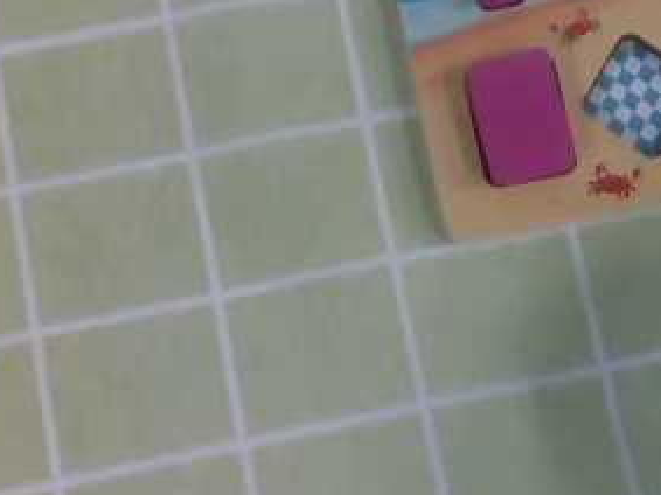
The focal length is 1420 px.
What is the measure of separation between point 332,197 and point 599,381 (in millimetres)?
88

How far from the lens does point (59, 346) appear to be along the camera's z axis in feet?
1.281

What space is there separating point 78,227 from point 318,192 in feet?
0.216

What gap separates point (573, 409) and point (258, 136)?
11.5cm

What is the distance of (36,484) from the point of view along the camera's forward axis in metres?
0.382

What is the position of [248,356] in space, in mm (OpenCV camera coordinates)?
(-22, 29, 382)

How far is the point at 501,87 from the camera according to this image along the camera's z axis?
382 mm

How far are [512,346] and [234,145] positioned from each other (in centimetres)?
9.6

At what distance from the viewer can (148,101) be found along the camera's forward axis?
15.97 inches

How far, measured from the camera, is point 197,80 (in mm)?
405

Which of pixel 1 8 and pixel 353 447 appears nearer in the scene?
pixel 353 447

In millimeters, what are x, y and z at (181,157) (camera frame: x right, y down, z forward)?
(-41, -25, 400)

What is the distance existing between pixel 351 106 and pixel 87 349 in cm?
9.7

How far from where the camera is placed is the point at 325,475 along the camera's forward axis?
371mm

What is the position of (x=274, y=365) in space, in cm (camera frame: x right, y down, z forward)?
(-1.5, 3.1, 38.0)

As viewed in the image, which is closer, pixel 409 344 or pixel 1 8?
pixel 409 344

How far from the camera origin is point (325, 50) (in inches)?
15.84

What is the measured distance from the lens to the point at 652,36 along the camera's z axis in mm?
386

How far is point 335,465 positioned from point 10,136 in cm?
13.0

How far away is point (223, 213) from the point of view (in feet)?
1.291
